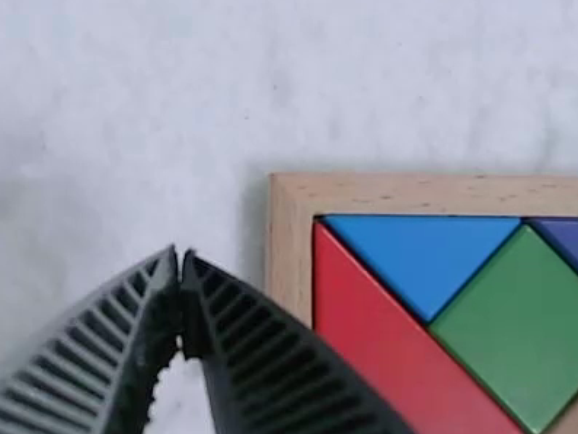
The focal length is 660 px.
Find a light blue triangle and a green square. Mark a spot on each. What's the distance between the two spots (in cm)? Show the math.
Light blue triangle: pixel (424, 257), depth ≈ 15.0 cm
Green square: pixel (527, 328), depth ≈ 14.9 cm
Offset in the image plane ≈ 2.8 cm
Depth offset = 15.0 − 14.9 = 0.1 cm
Total distance = √(offset in the image plane² + depth offset²) = √(2.8² + 0.1²) = 2.8 cm
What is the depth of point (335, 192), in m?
0.151
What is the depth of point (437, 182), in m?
0.153
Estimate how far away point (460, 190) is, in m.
0.153
